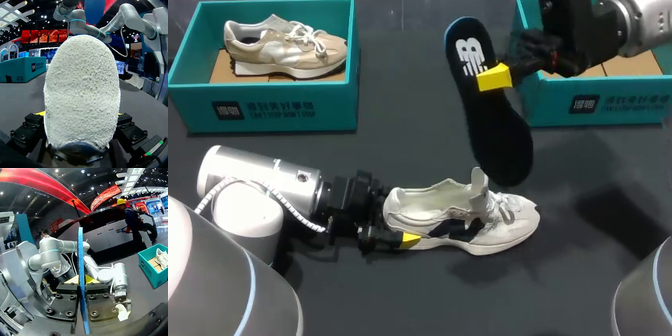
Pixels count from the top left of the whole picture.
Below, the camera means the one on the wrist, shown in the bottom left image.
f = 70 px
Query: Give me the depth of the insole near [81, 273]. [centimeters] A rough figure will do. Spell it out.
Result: Ten centimetres.
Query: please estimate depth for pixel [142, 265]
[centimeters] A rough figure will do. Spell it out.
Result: Fifty-two centimetres.
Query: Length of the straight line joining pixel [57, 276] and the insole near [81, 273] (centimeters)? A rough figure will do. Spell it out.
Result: One hundred thirty-eight centimetres.
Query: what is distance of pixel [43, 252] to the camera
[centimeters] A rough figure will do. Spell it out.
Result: Thirty-nine centimetres.
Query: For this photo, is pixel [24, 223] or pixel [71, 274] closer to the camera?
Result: Pixel [71, 274].
